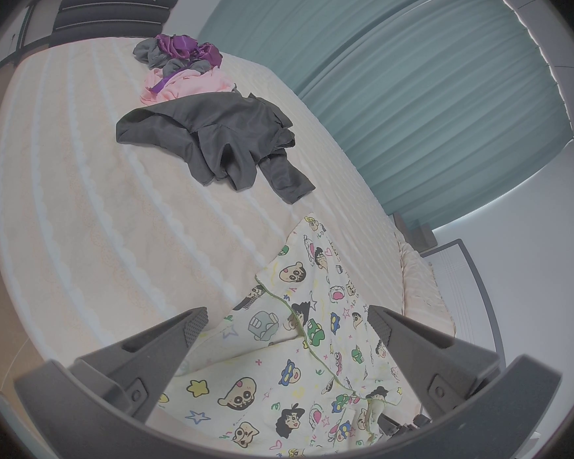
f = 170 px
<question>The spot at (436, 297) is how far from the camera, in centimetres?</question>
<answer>76.1cm</answer>
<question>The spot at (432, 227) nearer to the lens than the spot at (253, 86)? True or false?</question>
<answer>false</answer>
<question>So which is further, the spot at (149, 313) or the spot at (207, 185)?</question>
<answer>the spot at (207, 185)</answer>
